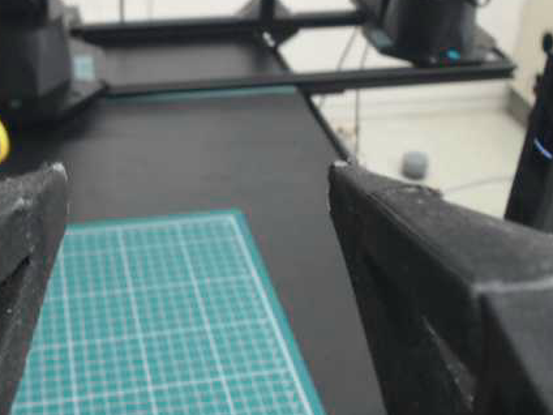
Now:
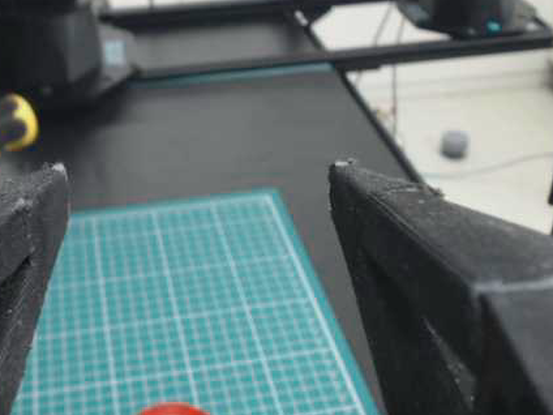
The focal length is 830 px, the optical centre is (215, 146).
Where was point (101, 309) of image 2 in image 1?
[64, 325]
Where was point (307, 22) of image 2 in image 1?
[274, 44]
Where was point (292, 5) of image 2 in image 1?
[261, 26]
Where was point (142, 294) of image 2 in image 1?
[106, 311]
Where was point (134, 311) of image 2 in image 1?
[98, 327]
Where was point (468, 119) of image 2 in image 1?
[428, 140]
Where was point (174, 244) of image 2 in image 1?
[138, 262]
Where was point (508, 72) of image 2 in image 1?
[467, 96]
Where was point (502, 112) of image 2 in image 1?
[461, 135]
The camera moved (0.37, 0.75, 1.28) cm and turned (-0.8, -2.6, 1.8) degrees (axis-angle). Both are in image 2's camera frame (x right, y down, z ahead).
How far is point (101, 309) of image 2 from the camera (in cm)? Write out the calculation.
In image 1: (64, 325)
Lens distortion: small
Without the rotation = (64, 325) rotated by (0.8, 2.6, -1.8) degrees = (108, 316)
Parallax in x = 108 − 101 = 7 px, too small to triangulate
Depth ≈ 58.9 cm
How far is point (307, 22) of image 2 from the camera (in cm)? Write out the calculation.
In image 1: (274, 44)
Lens distortion: small
Without the rotation = (274, 44) rotated by (0.8, 2.6, -1.8) degrees = (309, 29)
Parallax in y = 29 − 22 = 7 px, too small to triangulate
Depth ≈ 100.3 cm
